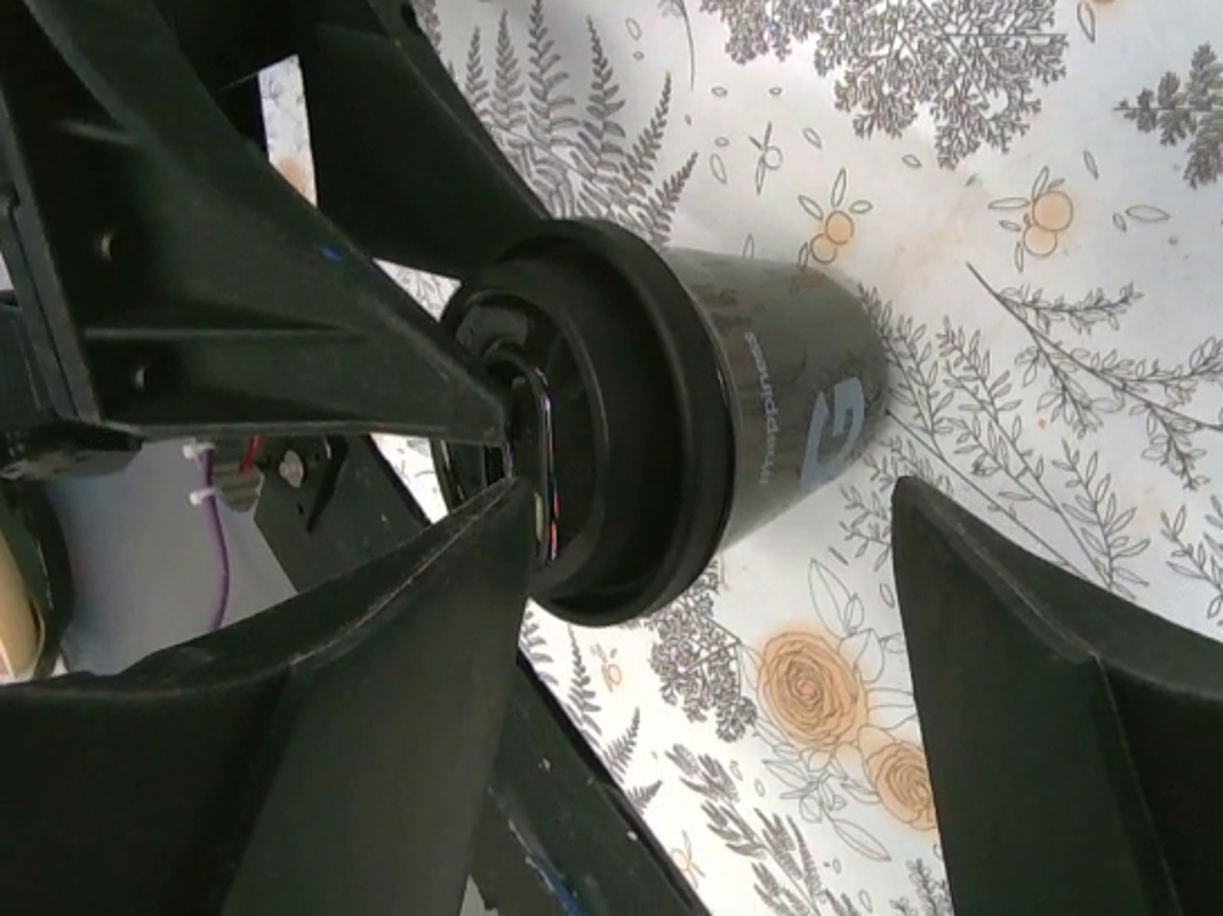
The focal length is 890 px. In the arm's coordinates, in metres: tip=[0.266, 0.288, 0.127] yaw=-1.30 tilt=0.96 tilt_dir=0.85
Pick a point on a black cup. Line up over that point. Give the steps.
Black cup: at (714, 382)
Going straight down, the gripper lands at: (976, 419)
Error right in the picture ≈ -0.018 m
Error up in the picture ≈ 0.016 m
Picture right, in the arm's axes = (cos(yaw), sin(yaw)) = (cos(-1.30), sin(-1.30)) = (0.267, -0.964)
Picture up, in the arm's axes = (-sin(yaw), cos(yaw)) = (0.964, 0.267)
Move = error right * picture right + error up * picture up = -0.018 * (0.267, -0.964) + 0.016 * (0.964, 0.267) = (0.011, 0.022) m
New position = tip + move = (0.266, 0.288) + (0.011, 0.022) = (0.277, 0.310) m
Length of the move = sqrt(0.011^2 + 0.022^2) = 0.025 m
Lined up before moving (within 0.02 m)? 0.025 >= 0.02, so no
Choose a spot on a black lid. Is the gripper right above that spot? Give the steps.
Black lid: at (580, 299)
Going straight down, the gripper lands at: (976, 419)
Error right in the picture ≈ -0.037 m
Error up in the picture ≈ 0.033 m
Picture right, in the arm's axes = (cos(yaw), sin(yaw)) = (cos(-1.30), sin(-1.30)) = (0.267, -0.964)
Picture up, in the arm's axes = (-sin(yaw), cos(yaw)) = (0.964, 0.267)
Move = error right * picture right + error up * picture up = -0.037 * (0.267, -0.964) + 0.033 * (0.964, 0.267) = (0.022, 0.044) m
New position = tip + move = (0.266, 0.288) + (0.022, 0.044) = (0.288, 0.332) m
Length of the move = sqrt(0.022^2 + 0.044^2) = 0.049 m
Lined up (within 0.02 m)? 0.049 >= 0.02, so no
